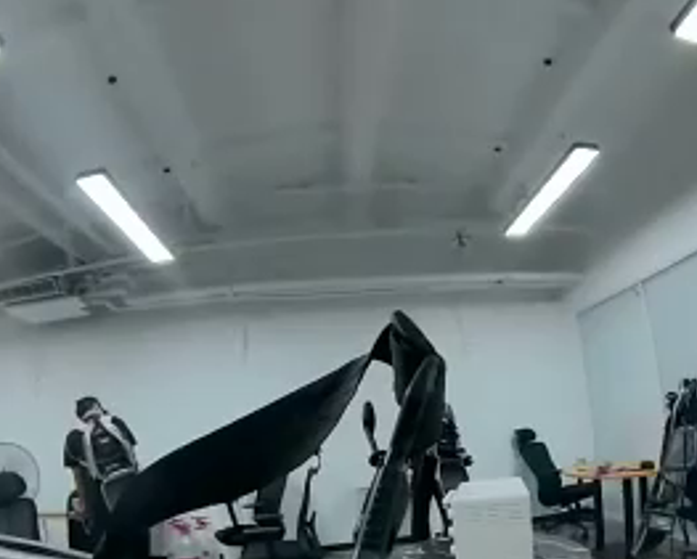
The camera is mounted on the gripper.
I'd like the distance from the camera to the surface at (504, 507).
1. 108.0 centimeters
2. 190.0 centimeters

1.

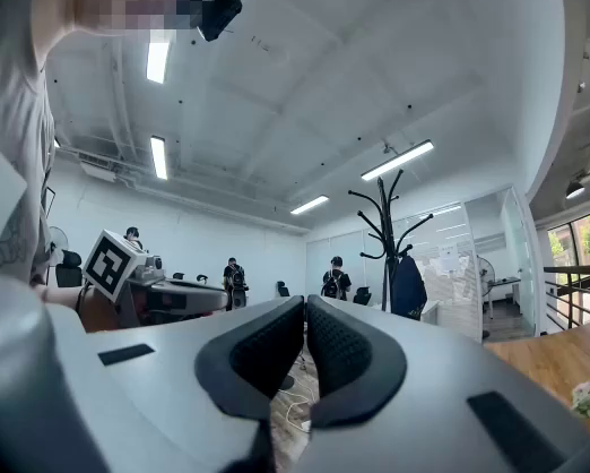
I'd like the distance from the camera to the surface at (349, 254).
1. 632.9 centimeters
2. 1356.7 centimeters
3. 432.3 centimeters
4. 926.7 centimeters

3.

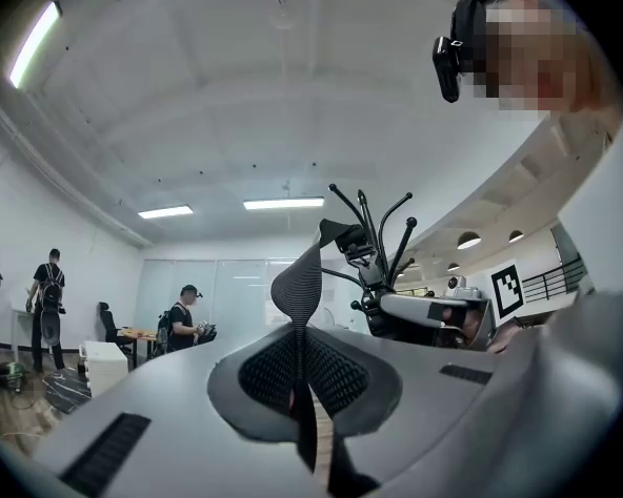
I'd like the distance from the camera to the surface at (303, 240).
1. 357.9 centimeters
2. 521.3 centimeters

1.

